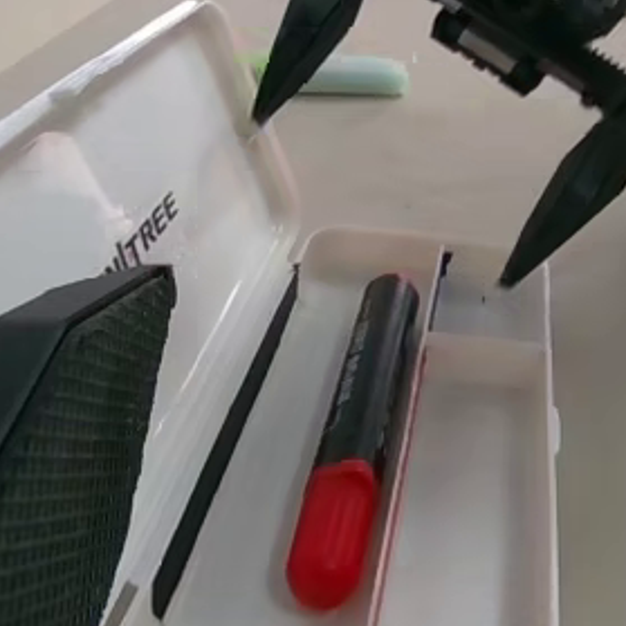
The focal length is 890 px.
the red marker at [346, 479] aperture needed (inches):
0.7
